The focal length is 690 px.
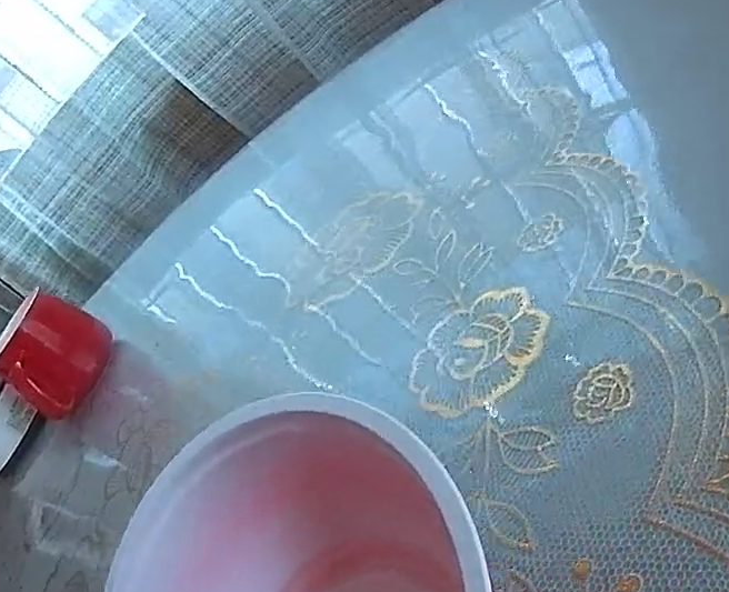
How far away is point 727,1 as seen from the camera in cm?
30.0

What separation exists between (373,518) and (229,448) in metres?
0.043

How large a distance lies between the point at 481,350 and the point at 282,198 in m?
0.294

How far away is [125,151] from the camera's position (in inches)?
38.03

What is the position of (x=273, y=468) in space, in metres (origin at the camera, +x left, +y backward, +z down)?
(0.024, -0.176, 0.045)

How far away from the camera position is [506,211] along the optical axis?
11.38 inches

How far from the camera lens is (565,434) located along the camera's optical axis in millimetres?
189

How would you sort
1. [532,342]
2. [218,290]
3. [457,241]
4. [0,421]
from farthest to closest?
1. [0,421]
2. [218,290]
3. [457,241]
4. [532,342]

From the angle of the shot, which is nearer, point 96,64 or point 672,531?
point 672,531

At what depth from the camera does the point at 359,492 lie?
0.559ft

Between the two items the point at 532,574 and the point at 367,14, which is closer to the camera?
the point at 532,574

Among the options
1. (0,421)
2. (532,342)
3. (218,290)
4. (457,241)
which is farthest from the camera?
(0,421)

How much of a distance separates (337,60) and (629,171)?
699mm

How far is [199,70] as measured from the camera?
2.984 ft

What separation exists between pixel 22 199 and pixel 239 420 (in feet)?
3.208

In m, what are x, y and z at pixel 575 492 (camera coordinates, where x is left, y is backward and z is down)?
(-0.057, -0.173, 0.052)

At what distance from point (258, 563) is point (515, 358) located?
0.352 ft

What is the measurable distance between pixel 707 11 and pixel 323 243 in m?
0.246

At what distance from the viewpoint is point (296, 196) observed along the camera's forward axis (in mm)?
483

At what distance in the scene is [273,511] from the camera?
0.179m

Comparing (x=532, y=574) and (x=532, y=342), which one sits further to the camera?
(x=532, y=342)

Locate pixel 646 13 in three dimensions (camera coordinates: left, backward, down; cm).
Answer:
(-14.7, -34.0, -16.8)

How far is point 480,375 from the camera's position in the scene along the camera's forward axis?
0.756 feet
